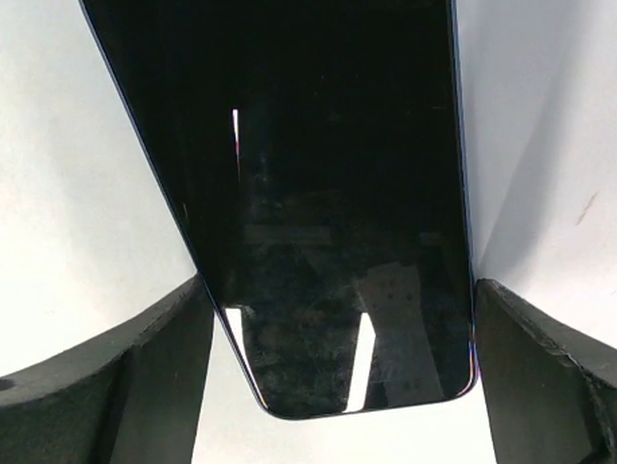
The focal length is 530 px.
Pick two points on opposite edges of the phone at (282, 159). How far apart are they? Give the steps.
True size: about 7.5 cm
Edges: (153, 168), (461, 147)
Size in the image = sqrt((461 - 153)^2 + (168 - 147)^2) = 309 px
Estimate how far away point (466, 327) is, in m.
0.157
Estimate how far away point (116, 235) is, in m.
0.157
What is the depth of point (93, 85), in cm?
12.9
